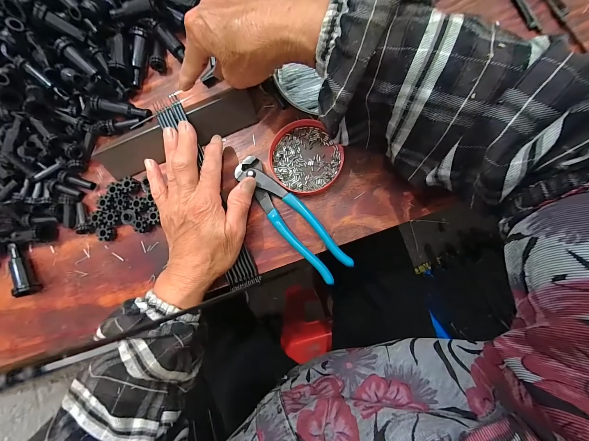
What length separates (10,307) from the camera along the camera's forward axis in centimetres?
31.5

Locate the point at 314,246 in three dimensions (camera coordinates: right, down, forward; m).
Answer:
(0.022, 0.029, 0.276)

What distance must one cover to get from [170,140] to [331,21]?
0.190m

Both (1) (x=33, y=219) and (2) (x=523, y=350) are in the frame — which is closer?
(2) (x=523, y=350)

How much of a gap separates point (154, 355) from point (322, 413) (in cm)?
14.9

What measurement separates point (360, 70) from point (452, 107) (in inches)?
2.56

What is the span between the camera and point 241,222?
10.03 inches

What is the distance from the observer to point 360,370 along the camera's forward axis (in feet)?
0.792

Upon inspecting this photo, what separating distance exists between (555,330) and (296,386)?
0.217 meters

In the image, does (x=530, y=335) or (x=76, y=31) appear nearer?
(x=530, y=335)

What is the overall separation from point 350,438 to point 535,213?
197mm

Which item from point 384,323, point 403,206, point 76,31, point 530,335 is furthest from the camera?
point 384,323

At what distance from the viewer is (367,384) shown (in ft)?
0.747

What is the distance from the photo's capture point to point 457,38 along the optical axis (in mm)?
148

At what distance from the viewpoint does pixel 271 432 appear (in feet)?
0.666

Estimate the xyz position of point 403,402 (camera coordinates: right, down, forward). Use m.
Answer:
(0.086, 0.143, 0.195)

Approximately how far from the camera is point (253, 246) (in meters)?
0.286

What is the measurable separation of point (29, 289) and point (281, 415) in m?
0.325

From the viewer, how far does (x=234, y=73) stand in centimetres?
21.6

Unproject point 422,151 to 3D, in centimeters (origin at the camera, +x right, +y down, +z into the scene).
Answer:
(10.4, -5.6, 20.1)

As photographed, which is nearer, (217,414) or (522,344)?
(522,344)

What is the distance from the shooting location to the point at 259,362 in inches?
20.80

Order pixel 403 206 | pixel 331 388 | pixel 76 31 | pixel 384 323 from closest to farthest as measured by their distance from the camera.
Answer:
1. pixel 331 388
2. pixel 403 206
3. pixel 76 31
4. pixel 384 323
